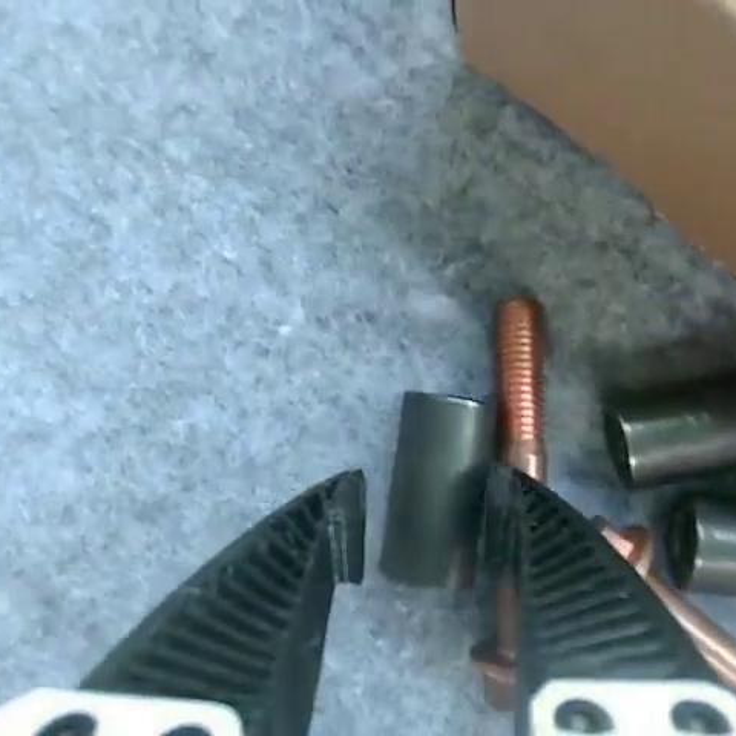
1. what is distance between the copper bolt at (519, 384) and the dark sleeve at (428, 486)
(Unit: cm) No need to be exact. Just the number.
3
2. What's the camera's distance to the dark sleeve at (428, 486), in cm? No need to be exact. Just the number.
13
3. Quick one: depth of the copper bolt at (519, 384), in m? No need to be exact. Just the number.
0.13
